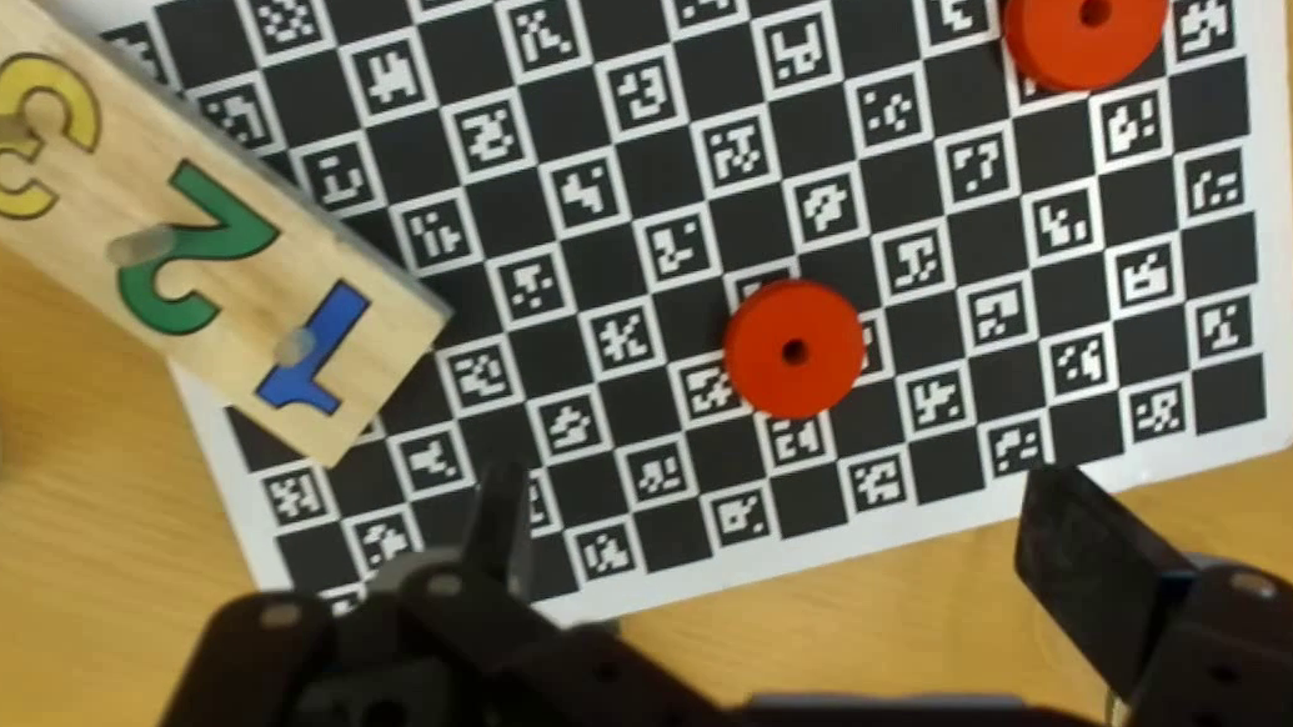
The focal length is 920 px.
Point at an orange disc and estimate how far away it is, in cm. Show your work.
Location: (793, 335)
Edge pixels: (725, 349), (865, 349)
Apparent size = 865 − 725 = 140 px
Physical size ≈ 3.7 cm
Distance from the camera = focal length × physical size / apparent size = 920 × 3.7 / 140 = 24.3 cm
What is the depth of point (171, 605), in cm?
28.4
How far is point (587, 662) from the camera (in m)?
0.093
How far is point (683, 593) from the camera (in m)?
0.268
